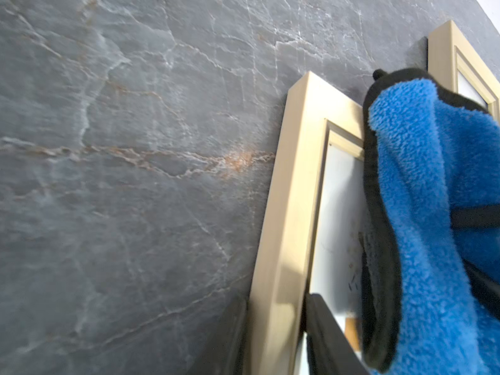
Would the gripper still be short of the plush blue cloth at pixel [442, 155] after advancing 3 cm in the direction it points? Format: JSON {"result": true}
Is the plush blue cloth on the left or right of the gripper as seen in the photo? Format: JSON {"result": "right"}
To have my jaws aim straight at the plush blue cloth, which way in my camera view: up or down? Format: JSON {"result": "up"}
